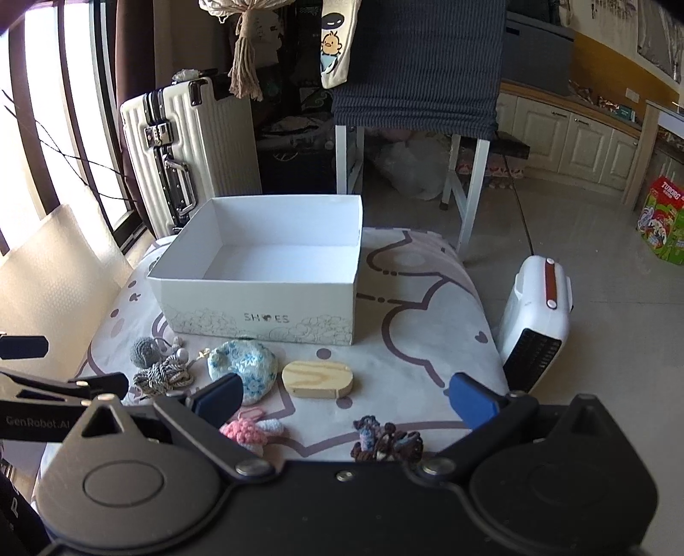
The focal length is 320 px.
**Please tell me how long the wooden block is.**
3.6 inches

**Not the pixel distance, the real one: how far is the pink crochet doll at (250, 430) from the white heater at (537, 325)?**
16.5 inches

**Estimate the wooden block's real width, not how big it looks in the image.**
1.9 inches

